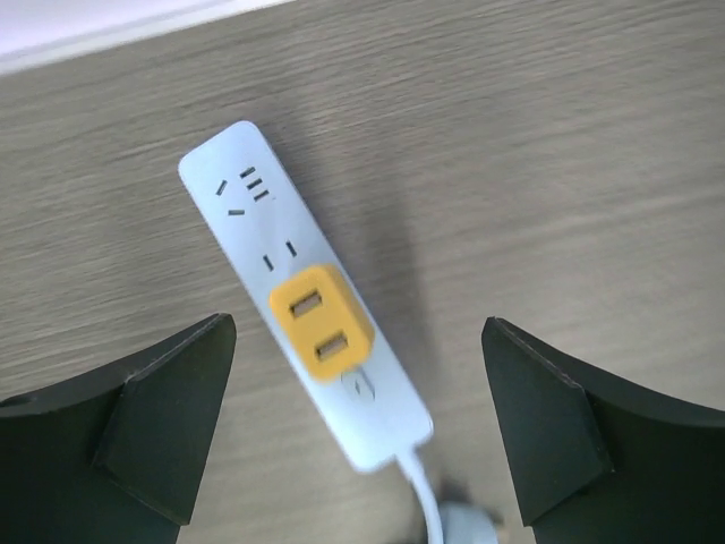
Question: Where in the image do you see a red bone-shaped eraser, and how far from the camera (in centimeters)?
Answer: I can't find the red bone-shaped eraser in this picture.

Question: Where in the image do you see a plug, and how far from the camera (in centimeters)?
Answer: [320, 323], 16.0 centimetres

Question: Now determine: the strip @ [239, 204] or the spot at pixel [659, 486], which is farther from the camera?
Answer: The strip @ [239, 204].

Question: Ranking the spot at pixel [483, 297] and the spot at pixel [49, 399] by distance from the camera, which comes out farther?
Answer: The spot at pixel [483, 297].

